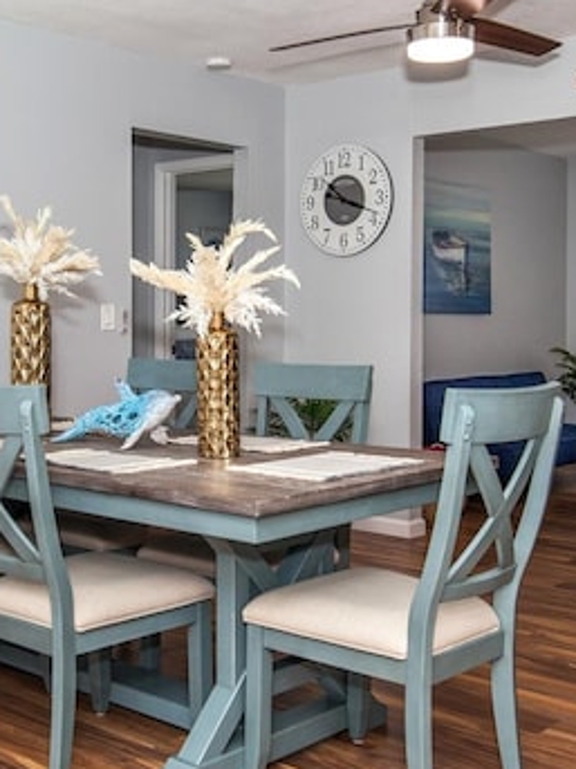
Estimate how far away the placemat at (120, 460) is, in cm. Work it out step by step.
Opposite edges: (48, 452), (189, 465)
True size ≈ 35.4 cm
Size in pixels = √((189 - 48)² + (465 - 452)²) = 142 px
Focal length ≈ 1140 px
Distance from the camera = focal length · true size / size in pixels = 1140 · 35.4 / 142 = 284.2 cm
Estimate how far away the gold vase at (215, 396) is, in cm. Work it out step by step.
Opposite edges: (218, 313), (220, 461)
True size ≈ 38.2 cm
Size in pixels = √((220 - 218)² + (461 - 313)²) = 148 px
Distance from the camera = focal length · true size / size in pixels = 1140 · 38.2 / 148 = 294.2 cm
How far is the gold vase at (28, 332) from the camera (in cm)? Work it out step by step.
Opposite edges: (31, 285), (31, 385)
True size ≈ 32.5 cm
Size in pixels = 385 - 285 = 100 px
Distance from the camera = focal length · true size / size in pixels = 1140 · 32.5 / 100 = 370.5 cm
